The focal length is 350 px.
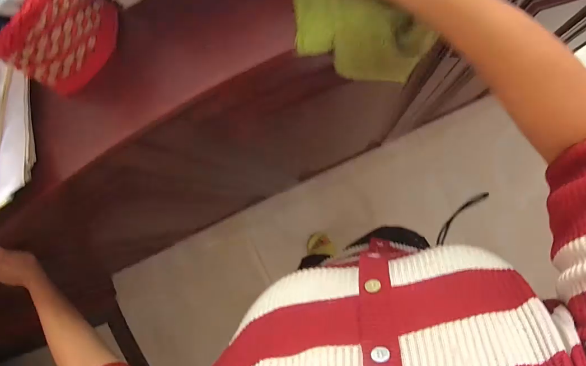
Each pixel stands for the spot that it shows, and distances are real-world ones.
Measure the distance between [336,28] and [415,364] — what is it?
270 millimetres

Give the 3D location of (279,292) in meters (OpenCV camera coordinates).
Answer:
(-0.014, 0.096, 0.293)

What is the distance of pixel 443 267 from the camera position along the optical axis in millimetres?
257

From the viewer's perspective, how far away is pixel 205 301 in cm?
138.2

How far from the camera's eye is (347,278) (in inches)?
11.09

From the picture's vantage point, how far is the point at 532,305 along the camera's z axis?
17.9cm

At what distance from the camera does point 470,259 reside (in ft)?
0.826

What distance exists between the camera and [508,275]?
22.6cm

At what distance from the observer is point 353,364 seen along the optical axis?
0.208 meters

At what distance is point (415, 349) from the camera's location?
0.664 feet

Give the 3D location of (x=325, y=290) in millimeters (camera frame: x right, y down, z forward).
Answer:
(25, 88, 275)

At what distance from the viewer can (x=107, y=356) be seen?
16.62 inches

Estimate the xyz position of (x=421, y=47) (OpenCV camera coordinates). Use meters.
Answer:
(0.129, -0.141, 0.319)

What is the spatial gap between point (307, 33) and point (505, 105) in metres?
0.176
